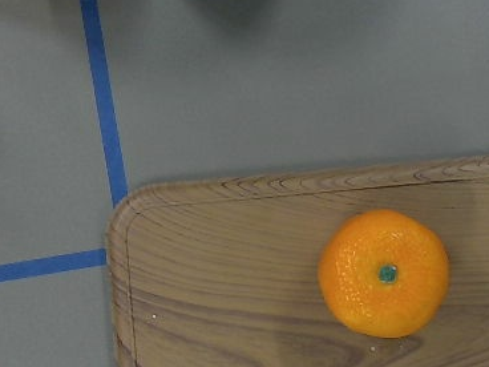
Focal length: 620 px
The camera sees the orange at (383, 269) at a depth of 316 millimetres.
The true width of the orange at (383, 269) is 65 millimetres.
